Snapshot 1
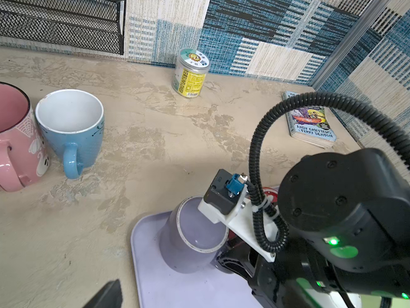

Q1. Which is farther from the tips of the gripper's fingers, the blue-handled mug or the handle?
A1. blue-handled mug

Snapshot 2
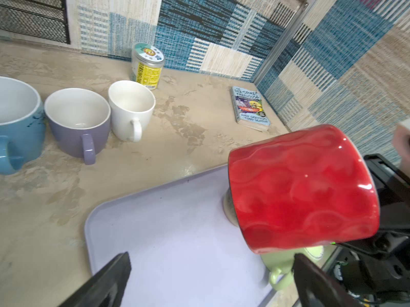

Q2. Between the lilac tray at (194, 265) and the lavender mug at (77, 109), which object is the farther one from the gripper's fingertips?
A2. lavender mug

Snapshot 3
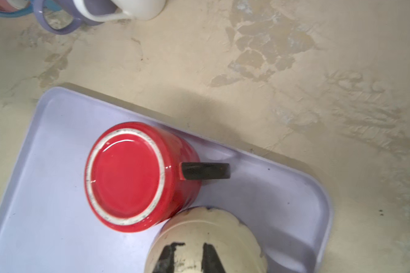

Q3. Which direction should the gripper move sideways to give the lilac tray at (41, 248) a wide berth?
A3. right

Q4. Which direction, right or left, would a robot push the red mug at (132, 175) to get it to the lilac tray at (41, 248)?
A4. left

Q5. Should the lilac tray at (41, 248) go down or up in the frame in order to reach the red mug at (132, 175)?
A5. up

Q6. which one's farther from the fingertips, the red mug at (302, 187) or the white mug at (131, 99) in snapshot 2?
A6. white mug

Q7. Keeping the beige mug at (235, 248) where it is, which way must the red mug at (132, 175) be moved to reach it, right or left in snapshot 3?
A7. right

